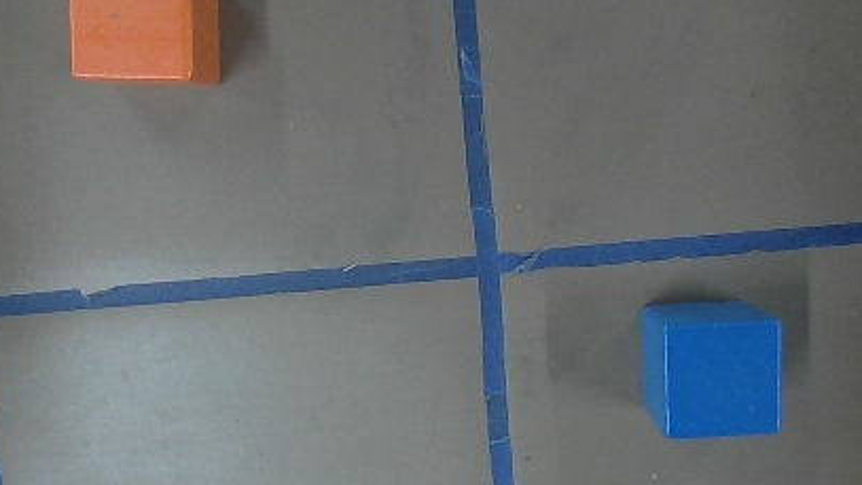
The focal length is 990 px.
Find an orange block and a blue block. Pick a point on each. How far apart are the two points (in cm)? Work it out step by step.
Orange block: pixel (142, 15), depth ≈ 39.3 cm
Blue block: pixel (712, 369), depth ≈ 40.9 cm
Difference in the image plane ≈ 27.2 cm
Depth difference = 40.9 - 39.3 = 1.6 cm
Straight-line distance = √(difference in the image plane² + depth difference²) = √(27.2² + 1.6²) = 27.2 cm
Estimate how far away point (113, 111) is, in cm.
45.0
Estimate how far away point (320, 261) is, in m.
0.458
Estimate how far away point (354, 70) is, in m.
0.443
